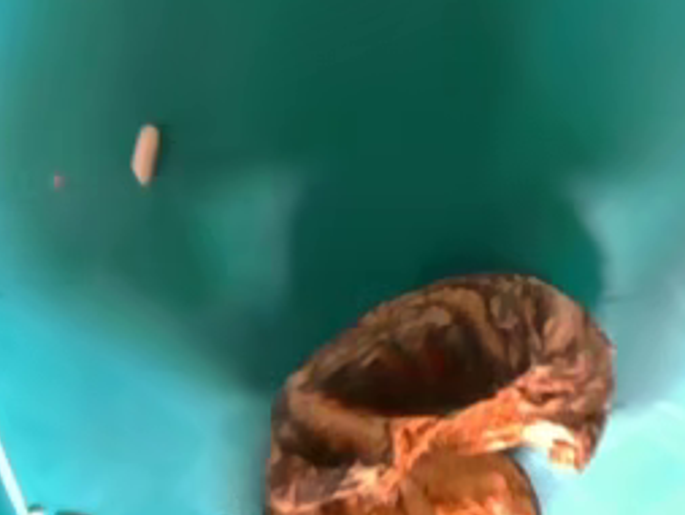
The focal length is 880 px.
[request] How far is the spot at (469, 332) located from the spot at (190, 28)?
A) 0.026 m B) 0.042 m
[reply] B)
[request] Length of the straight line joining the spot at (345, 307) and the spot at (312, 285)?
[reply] 0.005 m
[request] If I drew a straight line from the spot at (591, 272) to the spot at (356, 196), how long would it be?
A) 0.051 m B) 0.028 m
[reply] B)
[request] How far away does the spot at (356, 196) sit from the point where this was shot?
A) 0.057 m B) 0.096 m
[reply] B)
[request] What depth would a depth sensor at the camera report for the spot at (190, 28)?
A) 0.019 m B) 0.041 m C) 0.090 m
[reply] C)
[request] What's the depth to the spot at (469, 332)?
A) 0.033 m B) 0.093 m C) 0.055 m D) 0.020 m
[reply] B)
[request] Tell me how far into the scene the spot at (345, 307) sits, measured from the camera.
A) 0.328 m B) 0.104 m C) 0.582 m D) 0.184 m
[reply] B)
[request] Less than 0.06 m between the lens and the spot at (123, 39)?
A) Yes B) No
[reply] B)
